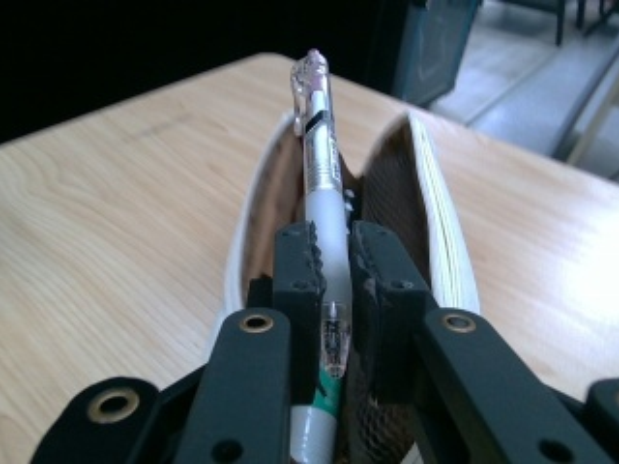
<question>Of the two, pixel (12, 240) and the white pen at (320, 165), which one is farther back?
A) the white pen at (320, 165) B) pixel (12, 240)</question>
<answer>B</answer>
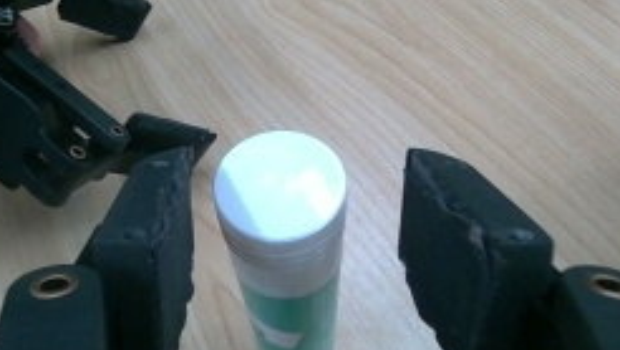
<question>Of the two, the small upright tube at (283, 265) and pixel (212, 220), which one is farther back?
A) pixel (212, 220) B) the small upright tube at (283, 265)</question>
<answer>A</answer>
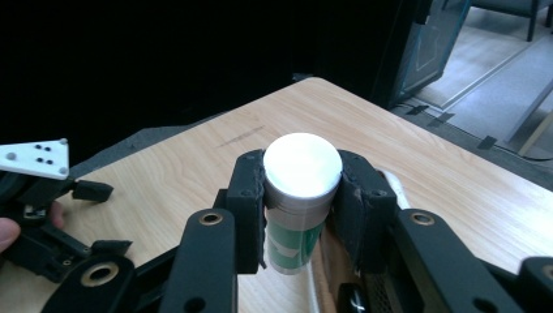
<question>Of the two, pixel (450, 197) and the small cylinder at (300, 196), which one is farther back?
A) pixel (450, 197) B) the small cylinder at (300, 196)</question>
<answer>A</answer>
